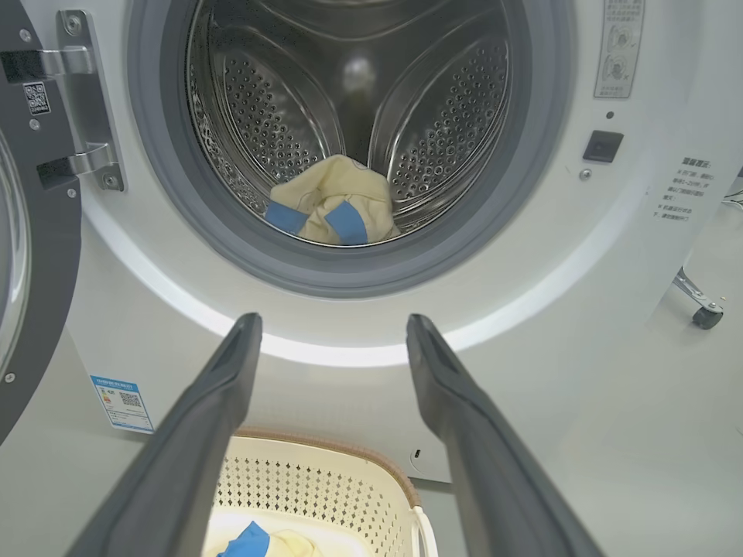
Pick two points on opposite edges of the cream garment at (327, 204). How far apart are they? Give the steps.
Actual size ≈ 14.6 cm
Opposite edges: (266, 218), (388, 191)
Size in pixels = √((388 − 266)² + (218 − 191)²) = 125 px
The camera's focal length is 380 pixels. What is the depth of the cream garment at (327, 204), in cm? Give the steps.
Distance = focal length × actual size ÷ size in pixels = 380 × 14.6 ÷ 125 = 44.4 cm
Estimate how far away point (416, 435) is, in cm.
45.8
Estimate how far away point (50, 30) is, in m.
0.274
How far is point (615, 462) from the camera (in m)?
0.576
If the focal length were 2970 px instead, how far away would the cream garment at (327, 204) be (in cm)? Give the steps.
Distance = focal length × actual size ÷ size in pixels = 2970 × 14.6 ÷ 125 = 346.9 cm
